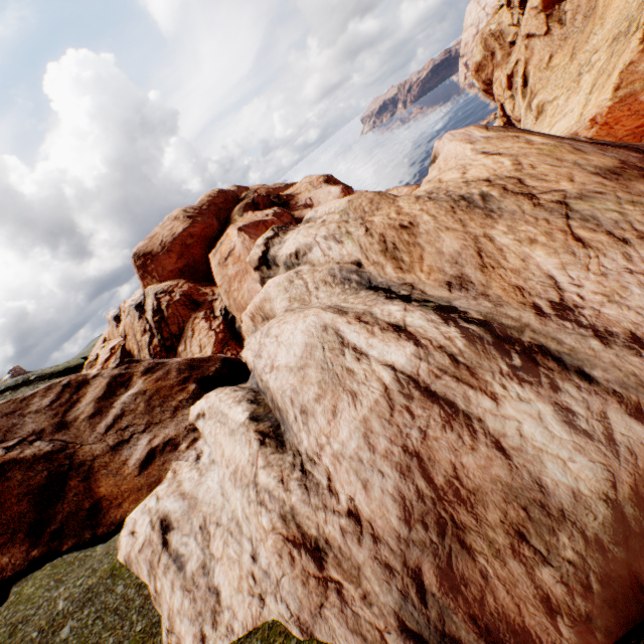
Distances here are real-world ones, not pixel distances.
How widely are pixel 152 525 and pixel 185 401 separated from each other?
1.98 metres

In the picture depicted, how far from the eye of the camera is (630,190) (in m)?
3.50

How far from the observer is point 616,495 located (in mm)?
2270

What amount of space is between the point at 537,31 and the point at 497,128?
34168 mm

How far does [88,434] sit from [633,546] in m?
6.50

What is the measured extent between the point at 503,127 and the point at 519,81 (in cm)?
3410

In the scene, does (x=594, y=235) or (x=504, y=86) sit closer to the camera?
(x=594, y=235)

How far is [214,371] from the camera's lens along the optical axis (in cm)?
564

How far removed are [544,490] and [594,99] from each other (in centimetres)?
3350

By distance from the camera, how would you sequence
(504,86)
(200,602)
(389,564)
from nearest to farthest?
(389,564) < (200,602) < (504,86)

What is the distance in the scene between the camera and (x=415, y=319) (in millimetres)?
3320

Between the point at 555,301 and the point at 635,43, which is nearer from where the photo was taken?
the point at 555,301

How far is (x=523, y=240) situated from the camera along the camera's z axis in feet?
11.6

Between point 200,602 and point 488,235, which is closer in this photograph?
point 200,602

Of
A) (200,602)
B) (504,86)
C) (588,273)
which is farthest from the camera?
(504,86)

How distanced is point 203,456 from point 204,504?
84cm

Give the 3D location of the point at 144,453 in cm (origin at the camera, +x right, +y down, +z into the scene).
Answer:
(-256, 190, 465)

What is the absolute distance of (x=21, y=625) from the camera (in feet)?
10.3

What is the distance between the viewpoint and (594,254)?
3.16 m

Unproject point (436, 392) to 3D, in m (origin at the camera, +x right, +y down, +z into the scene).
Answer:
(1.00, 0.62, 2.81)

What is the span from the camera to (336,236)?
4.93 metres

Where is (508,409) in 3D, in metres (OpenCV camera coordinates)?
(1.54, 0.72, 2.65)

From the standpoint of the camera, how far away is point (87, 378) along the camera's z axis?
5.92 meters
